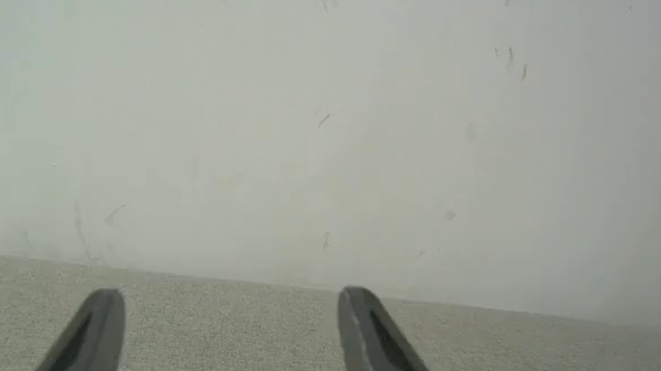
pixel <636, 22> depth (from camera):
56.0 cm.
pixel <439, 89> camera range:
55.7 cm.
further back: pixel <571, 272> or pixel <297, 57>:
Pixel <571, 272>.
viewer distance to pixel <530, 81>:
56.6 cm.
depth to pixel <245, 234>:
58.8 cm.
